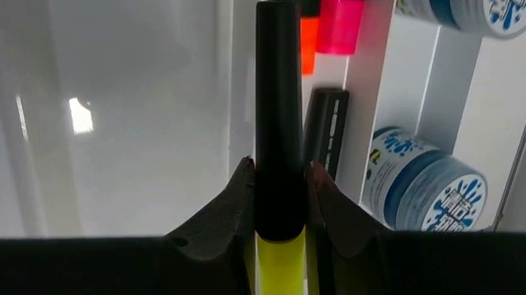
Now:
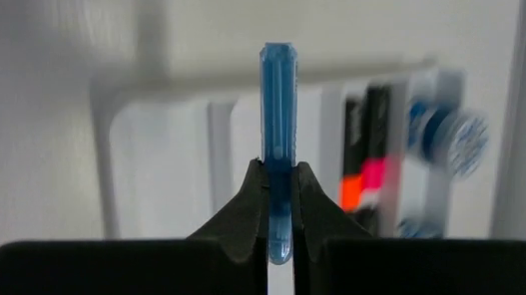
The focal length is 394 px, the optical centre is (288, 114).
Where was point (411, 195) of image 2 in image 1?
[406, 88]
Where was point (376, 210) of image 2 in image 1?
[347, 95]
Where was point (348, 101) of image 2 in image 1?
out of view
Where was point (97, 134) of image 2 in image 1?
out of view
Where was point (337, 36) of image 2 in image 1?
out of view
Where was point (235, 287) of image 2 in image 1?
on the gripper
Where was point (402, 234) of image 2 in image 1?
[384, 143]
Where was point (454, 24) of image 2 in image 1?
out of view
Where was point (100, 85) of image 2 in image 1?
out of view
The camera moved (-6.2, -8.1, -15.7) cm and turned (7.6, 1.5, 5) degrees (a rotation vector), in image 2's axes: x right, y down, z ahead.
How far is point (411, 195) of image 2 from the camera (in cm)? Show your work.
Match in image 1: (406, 88)
Lens distortion: small
Without the rotation = (406, 88) rotated by (-7.6, -1.5, -5) degrees = (394, 131)
Shift in y = 131 − 195 = -64 px
Pixels from centre = 131 − 114 = 17 px
Depth = (focal length × move down − pixels from centre × move ahead) / shift = (394 × (-8.1) − 17 × (-15.7)) / (-64) = (-3191.4 − (-266.9)) / (-64) = -2924.5 / (-64) = 45.7 cm
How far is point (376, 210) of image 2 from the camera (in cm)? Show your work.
Match in image 1: (347, 95)
Lens distortion: small
Without the rotation = (347, 95) rotated by (-7.6, -1.5, -5) degrees = (337, 143)
Shift in y = 143 − 210 = -67 px
Pixels from centre = 143 − 114 = 29 px
Depth = (focal length × move down − pixels from centre × move ahead) / shift = (394 × (-8.1) − 29 × (-15.7)) / (-67) = (-3191.4 − (-455.3)) / (-67) = -2736.1 / (-67) = 40.8 cm
